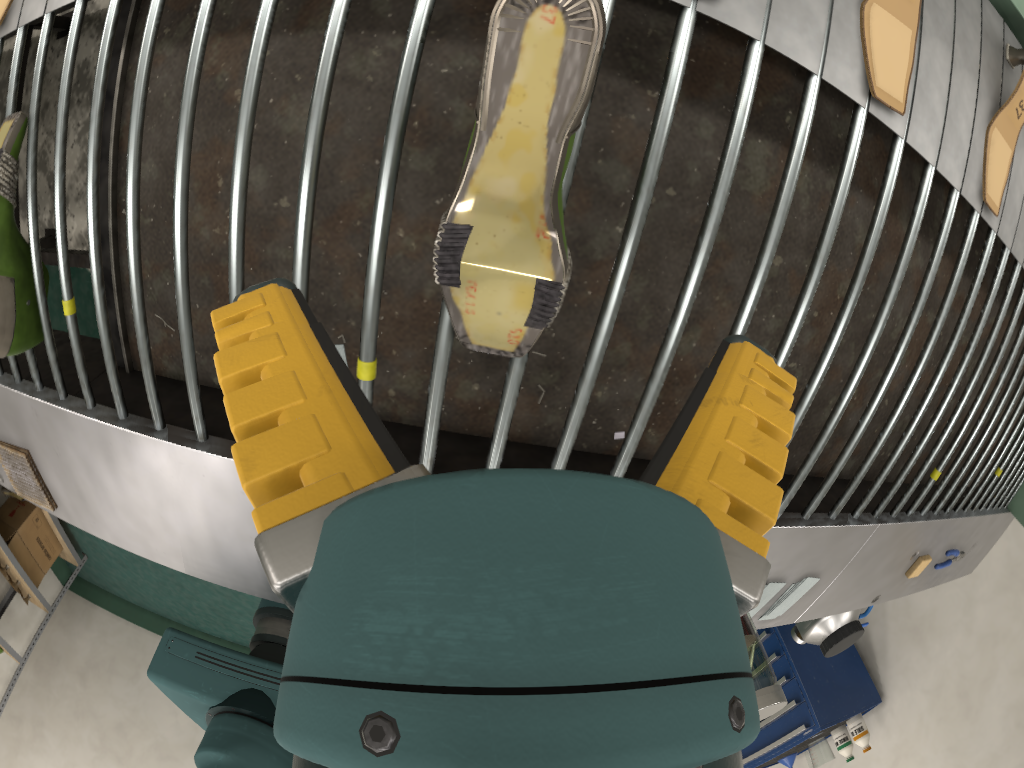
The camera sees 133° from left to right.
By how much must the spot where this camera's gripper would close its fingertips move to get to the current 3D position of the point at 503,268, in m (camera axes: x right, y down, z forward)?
(-0.005, -0.056, 0.128)

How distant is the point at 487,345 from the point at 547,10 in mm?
218

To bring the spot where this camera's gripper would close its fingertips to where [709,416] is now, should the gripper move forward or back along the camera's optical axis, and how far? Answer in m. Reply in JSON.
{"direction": "back", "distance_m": 0.033}

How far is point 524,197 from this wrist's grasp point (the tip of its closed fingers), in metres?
0.138

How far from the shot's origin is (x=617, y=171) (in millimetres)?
361

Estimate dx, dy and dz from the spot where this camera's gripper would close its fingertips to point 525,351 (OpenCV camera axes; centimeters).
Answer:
(0.9, -1.3, 19.0)

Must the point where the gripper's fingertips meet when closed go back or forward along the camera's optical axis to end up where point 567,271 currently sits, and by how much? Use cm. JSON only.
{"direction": "forward", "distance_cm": 13.6}

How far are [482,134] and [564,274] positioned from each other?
9.1cm

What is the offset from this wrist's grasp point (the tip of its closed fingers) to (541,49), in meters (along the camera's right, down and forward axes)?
(0.015, -0.161, 0.062)

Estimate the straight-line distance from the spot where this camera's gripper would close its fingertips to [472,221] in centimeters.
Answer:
14.0

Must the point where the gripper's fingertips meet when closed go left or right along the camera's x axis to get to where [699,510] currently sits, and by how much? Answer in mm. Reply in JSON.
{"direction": "right", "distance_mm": 24}

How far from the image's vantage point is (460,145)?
0.345 meters

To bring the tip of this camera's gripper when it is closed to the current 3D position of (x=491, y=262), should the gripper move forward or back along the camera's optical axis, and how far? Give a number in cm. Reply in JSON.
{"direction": "forward", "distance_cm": 12.6}

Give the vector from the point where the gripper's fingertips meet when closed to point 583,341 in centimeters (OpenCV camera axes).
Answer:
(7.2, -3.3, 32.4)

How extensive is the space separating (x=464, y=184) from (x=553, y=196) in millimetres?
49

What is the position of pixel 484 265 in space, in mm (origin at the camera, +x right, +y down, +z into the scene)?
(-16, -68, 246)

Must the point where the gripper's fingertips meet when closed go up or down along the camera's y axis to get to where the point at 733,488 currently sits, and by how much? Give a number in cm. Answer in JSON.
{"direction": "down", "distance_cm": 2.9}

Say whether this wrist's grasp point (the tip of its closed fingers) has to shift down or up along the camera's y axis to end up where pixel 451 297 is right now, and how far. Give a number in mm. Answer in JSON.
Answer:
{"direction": "up", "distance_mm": 44}

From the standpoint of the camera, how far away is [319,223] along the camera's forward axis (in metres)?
0.370

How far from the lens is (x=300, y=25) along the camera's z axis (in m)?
0.274
